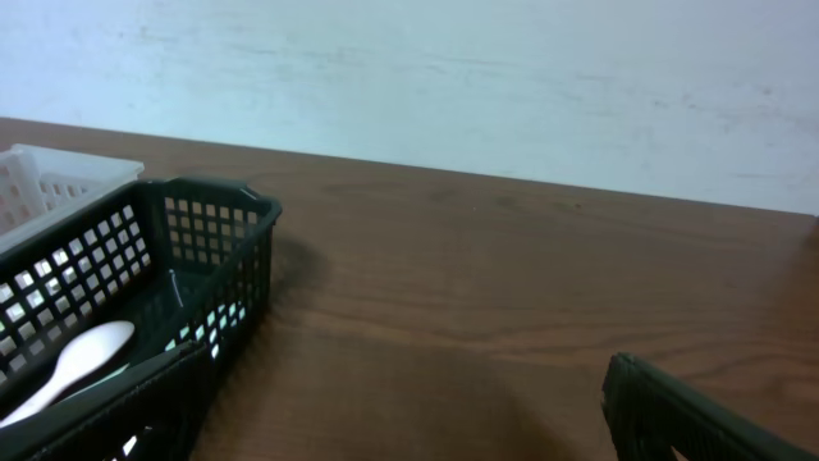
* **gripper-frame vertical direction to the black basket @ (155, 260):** down
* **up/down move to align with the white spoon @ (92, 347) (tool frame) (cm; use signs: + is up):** -11.8
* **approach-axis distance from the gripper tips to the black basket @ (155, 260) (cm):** 23.5
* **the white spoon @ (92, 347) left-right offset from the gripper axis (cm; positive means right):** -21.4
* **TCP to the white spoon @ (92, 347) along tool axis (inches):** 5.8
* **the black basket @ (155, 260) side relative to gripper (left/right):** left
